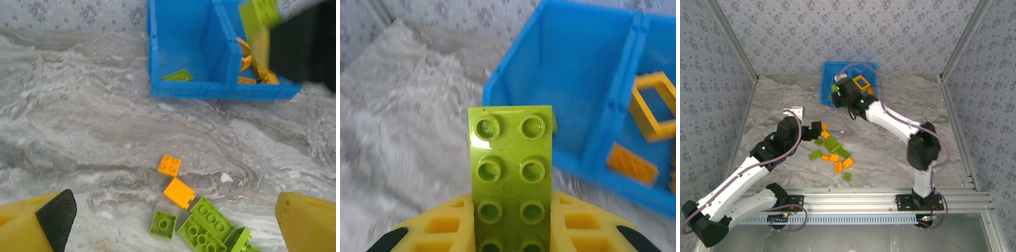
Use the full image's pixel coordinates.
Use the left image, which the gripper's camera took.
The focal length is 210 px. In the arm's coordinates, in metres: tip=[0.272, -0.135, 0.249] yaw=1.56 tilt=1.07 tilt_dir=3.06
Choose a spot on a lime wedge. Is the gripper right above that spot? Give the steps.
Lime wedge: at (177, 76)
Spot straight below the gripper: (149, 248)
Offset right in the picture ≈ 0.037 m
Offset up in the picture ≈ 0.324 m
Picture right, in the arm's axes = (cos(yaw), sin(yaw)) = (cos(1.56), sin(1.56)) = (0.011, 1.000)
Picture up, in the arm's axes = (-sin(yaw), cos(yaw)) = (-1.000, 0.011)
Move = offset right × picture right + offset up × picture up = 0.037 × (0.011, 1.000) + 0.324 × (-1.000, 0.011) = (-0.324, 0.041) m
Goal = tip + move = (0.272, -0.135) + (-0.324, 0.041) = (-0.052, -0.094) m
Distance to move = √((-0.324)² + 0.041²) = 0.327 m
Lined up (within 0.02 m)? 0.327 ≥ 0.02, so no
